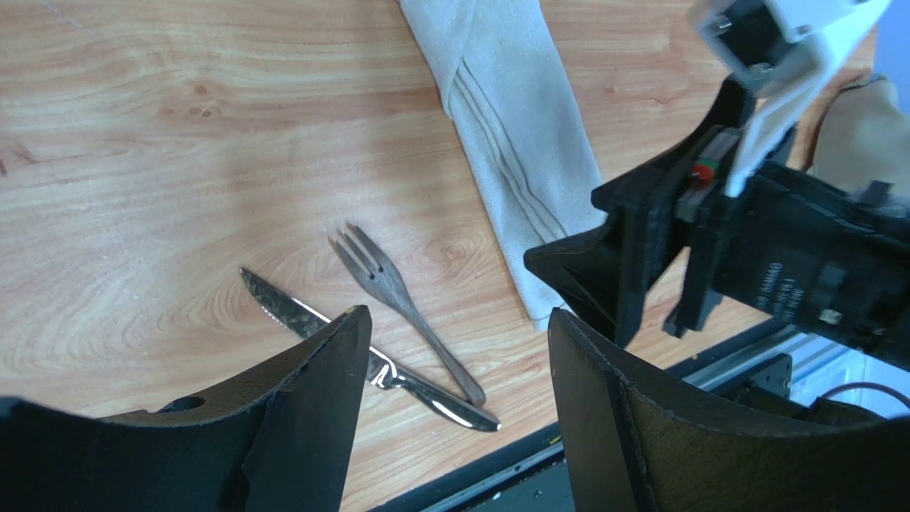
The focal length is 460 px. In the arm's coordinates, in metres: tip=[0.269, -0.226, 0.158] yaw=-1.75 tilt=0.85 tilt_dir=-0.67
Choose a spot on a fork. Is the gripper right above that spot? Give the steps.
Fork: pixel (374, 272)
Where the gripper would land: (345, 258)
Offset right in the picture ≈ 0.017 m
Offset up in the picture ≈ -0.010 m
Picture right, in the arm's axes = (cos(yaw), sin(yaw)) = (cos(-1.75), sin(-1.75)) = (-0.178, -0.984)
Picture up, in the arm's axes = (-sin(yaw), cos(yaw)) = (0.984, -0.178)
Move = offset right × picture right + offset up × picture up = 0.017 × (-0.178, -0.984) + (-0.010) × (0.984, -0.178) = (-0.013, -0.015) m
Target = tip + move = (0.269, -0.226) + (-0.013, -0.015) = (0.256, -0.241) m
Distance to move = √((-0.013)² + (-0.015)²) = 0.01985 m
Lined up (within 0.02 m)? 0.01985 < 0.02, so yes
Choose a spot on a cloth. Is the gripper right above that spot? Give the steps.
Cloth: pixel (485, 41)
Where the gripper would land: (345, 258)
Offset right in the picture ≈ 0.087 m
Offset up in the picture ≈ 0.132 m
Picture right, in the arm's axes = (cos(yaw), sin(yaw)) = (cos(-1.75), sin(-1.75)) = (-0.178, -0.984)
Picture up, in the arm's axes = (-sin(yaw), cos(yaw)) = (0.984, -0.178)
Move = offset right × picture right + offset up × picture up = 0.087 × (-0.178, -0.984) + 0.132 × (0.984, -0.178) = (0.114, -0.109) m
Target = tip + move = (0.269, -0.226) + (0.114, -0.109) = (0.383, -0.335) m
Distance to move = √(0.114² + (-0.109)²) = 0.158 m
Lined up (within 0.02 m)? 0.158 ≥ 0.02, so no
